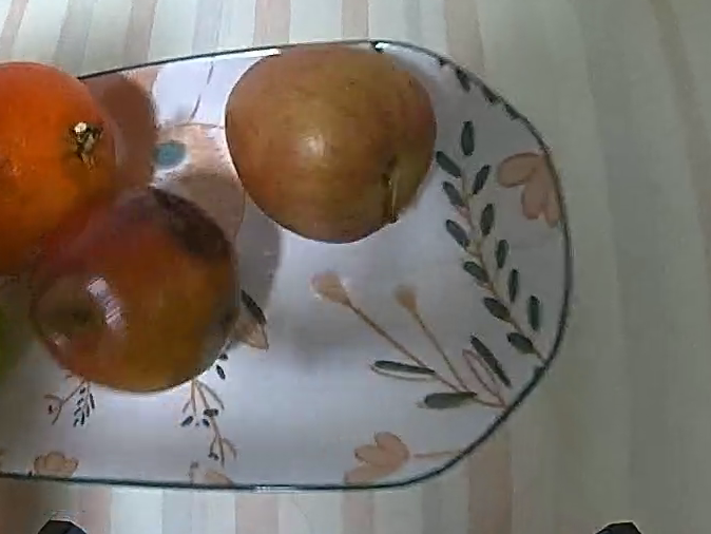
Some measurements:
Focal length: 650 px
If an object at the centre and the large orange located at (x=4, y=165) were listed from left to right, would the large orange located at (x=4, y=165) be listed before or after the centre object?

before

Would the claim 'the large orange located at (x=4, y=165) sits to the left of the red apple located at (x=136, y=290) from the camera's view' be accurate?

yes

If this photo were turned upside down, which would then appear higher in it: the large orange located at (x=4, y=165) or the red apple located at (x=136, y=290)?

the red apple

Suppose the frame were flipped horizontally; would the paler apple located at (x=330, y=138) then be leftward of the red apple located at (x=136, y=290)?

yes

